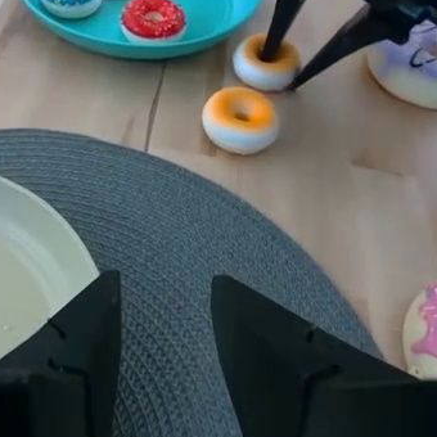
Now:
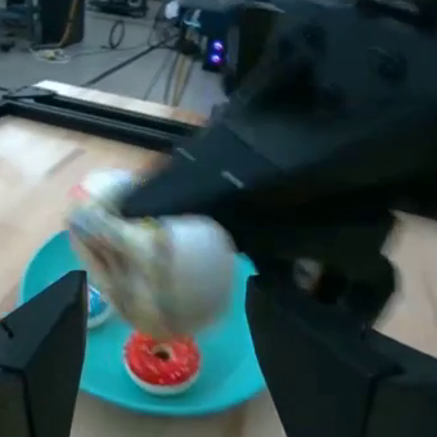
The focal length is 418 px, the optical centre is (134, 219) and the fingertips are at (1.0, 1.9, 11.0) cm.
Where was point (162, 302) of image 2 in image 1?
out of view
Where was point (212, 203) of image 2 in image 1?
out of view
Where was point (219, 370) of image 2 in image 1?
[207, 22]
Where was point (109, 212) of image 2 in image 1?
out of view
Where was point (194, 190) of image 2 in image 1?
out of view
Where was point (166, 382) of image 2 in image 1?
[160, 34]
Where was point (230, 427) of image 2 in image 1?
[215, 67]
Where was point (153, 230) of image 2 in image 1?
out of view
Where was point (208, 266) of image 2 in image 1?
out of view
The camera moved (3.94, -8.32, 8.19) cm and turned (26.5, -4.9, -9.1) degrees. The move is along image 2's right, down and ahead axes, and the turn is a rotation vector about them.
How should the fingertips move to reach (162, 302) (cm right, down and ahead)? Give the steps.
Same point in image 1: out of view, so can't triangulate
Depth ≈ 11.4 cm
Right of the camera = (x - centre x) * depth / focal length = (162 - 134) * 11.4 / 418 = 0.8 cm
Down from the camera = (y - centre y) * depth / focal length = (302 - 219) * 11.4 / 418 = 2.3 cm
From the fingertips = (right, down, depth) - fingertips = (0.8, 2.3, 11.4) - (1.0, 1.9, 11.0) = (-0.2, 0.4, 0.4) cm
If I closed now, would that point be between the fingertips? yes
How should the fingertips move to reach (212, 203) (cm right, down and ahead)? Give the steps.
Same point in image 1: out of view, so can't triangulate
Depth ≈ 11.6 cm
Right of the camera = (x - centre x) * depth / focal length = (212 - 134) * 11.6 / 418 = 2.2 cm
Down from the camera = (y - centre y) * depth / focal length = (203 - 219) * 11.6 / 418 = -0.4 cm
From the fingertips = (right, down, depth) - fingertips = (2.2, -0.4, 11.6) - (1.0, 1.9, 11.0) = (1.2, -2.3, 0.6) cm
If I closed now, would that point be between the fingertips? no
